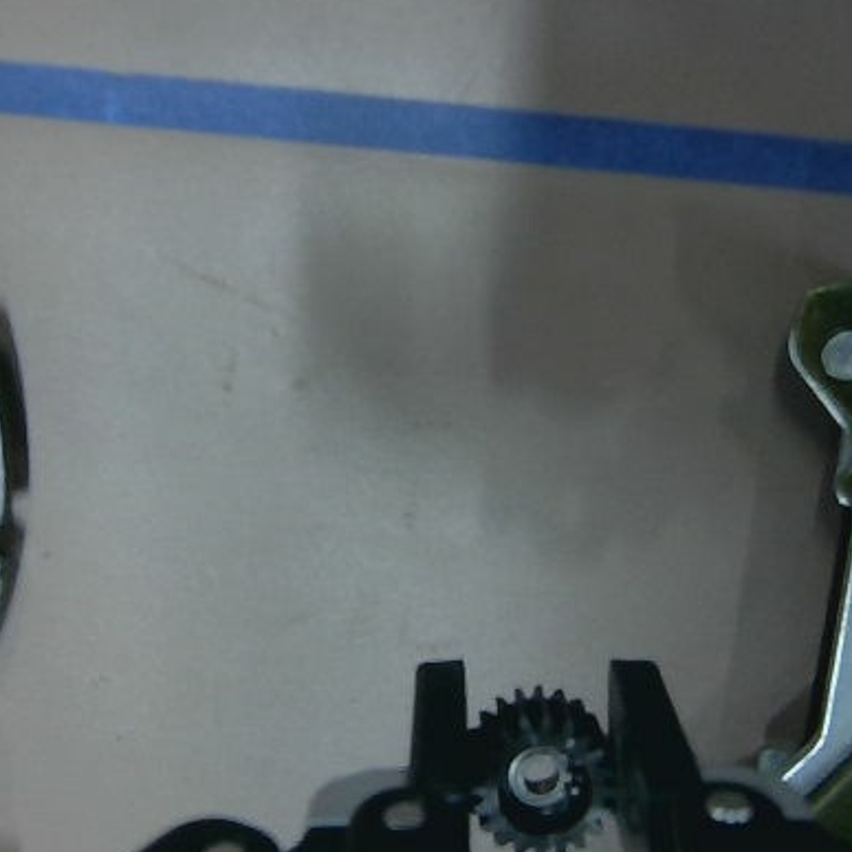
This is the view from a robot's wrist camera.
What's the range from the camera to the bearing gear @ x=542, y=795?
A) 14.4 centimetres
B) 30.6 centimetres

A

